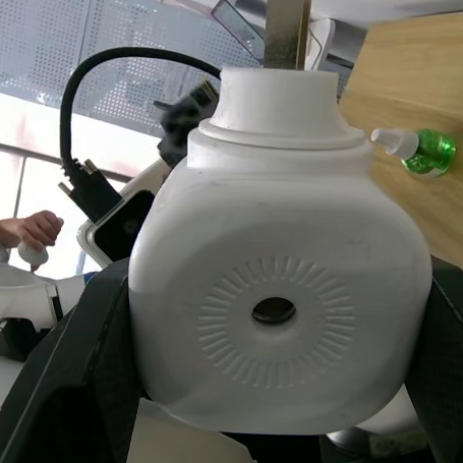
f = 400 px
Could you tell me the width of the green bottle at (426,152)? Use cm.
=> Probably around 3.9 cm.
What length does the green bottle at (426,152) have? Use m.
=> Around 0.061 m long.
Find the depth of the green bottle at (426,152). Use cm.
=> 37.2 cm or so.
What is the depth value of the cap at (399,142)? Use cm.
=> The camera is 37.1 cm from the cap at (399,142).
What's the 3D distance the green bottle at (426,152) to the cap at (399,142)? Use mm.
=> I get 28 mm.
